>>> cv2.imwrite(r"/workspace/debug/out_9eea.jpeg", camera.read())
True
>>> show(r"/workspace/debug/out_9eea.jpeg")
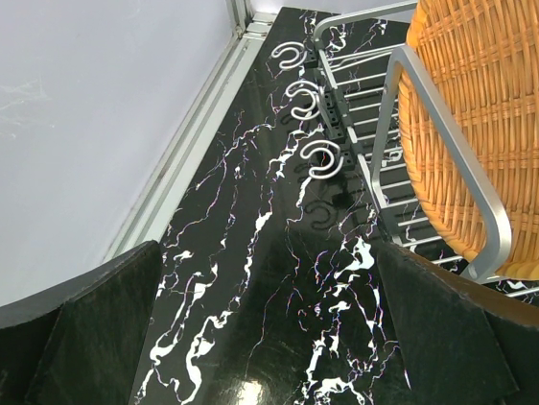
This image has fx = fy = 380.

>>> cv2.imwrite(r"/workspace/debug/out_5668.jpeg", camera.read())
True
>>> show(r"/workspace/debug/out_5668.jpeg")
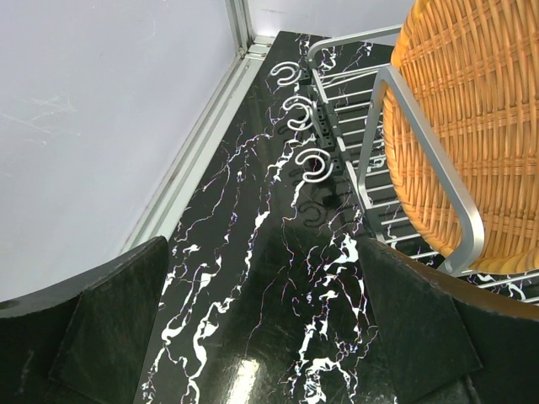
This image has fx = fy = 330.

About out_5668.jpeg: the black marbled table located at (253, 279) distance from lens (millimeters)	417
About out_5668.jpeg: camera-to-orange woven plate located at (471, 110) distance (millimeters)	191
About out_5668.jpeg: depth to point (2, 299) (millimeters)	342
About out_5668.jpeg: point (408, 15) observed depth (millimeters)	223
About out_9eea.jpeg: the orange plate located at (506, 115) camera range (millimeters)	187
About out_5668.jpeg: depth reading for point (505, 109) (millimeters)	169
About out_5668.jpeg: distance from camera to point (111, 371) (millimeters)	94
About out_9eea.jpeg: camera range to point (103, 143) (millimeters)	457
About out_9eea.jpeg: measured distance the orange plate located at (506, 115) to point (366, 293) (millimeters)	257
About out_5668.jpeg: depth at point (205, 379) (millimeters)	368
